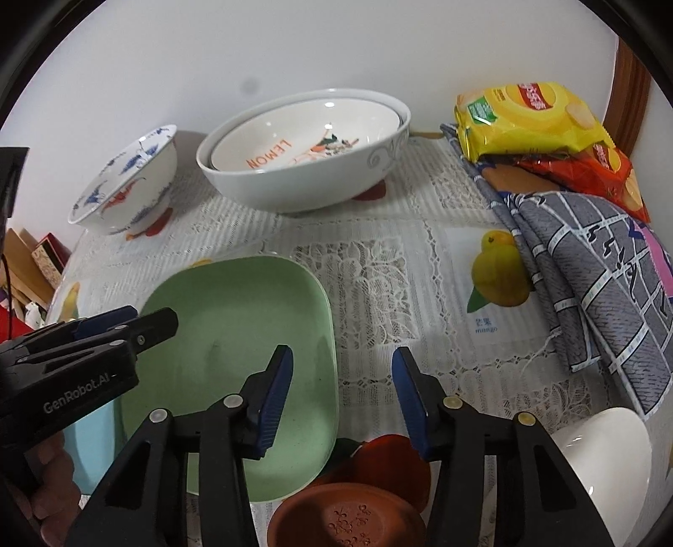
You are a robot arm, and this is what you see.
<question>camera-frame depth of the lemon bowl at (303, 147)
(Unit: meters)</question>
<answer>0.262 m</answer>
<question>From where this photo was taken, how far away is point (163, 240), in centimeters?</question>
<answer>22.7 cm</answer>
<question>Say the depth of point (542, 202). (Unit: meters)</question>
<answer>0.143 m</answer>
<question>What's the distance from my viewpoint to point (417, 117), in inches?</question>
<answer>11.1 in</answer>
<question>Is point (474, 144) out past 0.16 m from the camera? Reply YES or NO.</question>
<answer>YES</answer>
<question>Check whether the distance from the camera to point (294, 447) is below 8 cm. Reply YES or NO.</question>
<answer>NO</answer>
